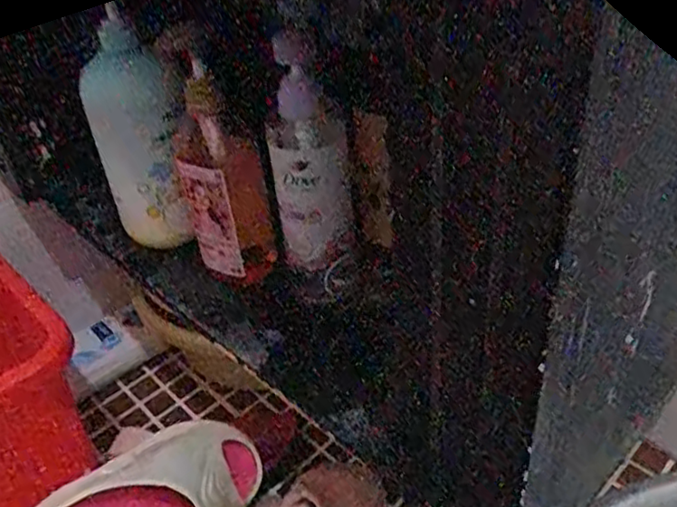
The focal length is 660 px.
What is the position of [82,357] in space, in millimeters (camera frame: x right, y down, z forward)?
(-407, 165, 1055)

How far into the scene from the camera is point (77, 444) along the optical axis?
38.47 inches

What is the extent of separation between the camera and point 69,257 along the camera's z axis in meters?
0.780

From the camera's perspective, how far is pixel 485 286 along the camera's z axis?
72.1 centimetres

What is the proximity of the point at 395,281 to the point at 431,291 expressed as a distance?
51 mm

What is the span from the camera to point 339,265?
0.608m

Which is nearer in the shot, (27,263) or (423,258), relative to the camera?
(423,258)

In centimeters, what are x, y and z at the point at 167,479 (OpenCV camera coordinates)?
(-17.0, 22.6, 66.2)

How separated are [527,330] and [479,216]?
0.156 metres

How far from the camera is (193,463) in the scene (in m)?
0.679

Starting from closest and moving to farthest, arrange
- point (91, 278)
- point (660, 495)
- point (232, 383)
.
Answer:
1. point (660, 495)
2. point (91, 278)
3. point (232, 383)

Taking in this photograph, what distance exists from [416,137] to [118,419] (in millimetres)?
694

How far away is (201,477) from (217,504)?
0.033 m

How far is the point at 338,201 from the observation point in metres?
0.554

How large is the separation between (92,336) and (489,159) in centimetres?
68.5

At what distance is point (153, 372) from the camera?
1.012 meters

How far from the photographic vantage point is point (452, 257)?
0.688 m

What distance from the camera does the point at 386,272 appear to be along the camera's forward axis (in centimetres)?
66.0

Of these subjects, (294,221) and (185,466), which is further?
(185,466)

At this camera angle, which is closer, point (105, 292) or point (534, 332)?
point (534, 332)

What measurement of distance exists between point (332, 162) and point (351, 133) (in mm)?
27

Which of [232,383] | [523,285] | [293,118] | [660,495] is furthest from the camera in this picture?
[232,383]

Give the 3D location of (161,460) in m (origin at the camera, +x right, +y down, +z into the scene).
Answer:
(-0.180, 0.210, 0.675)
